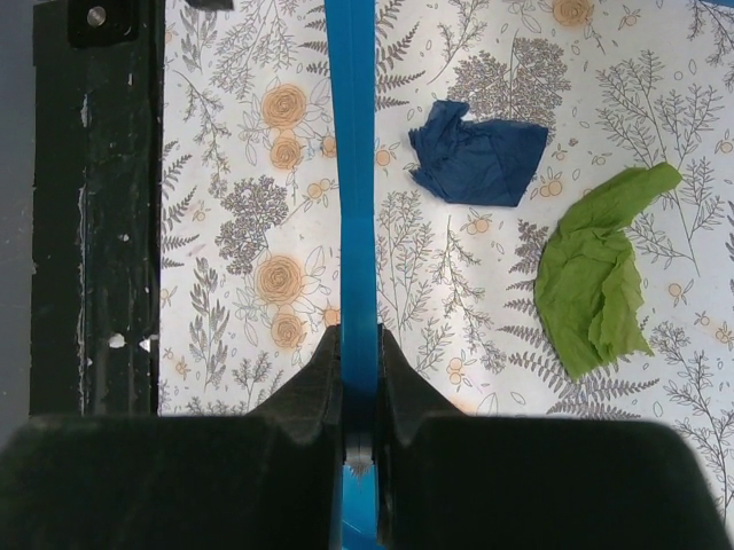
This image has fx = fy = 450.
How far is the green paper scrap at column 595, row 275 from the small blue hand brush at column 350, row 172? 277 millimetres
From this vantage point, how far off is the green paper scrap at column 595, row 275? 310 millimetres
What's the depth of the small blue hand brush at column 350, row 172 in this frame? 86 millimetres
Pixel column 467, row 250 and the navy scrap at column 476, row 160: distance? 66 millimetres
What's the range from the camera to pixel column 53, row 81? 426 millimetres
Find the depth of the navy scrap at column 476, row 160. 333 millimetres
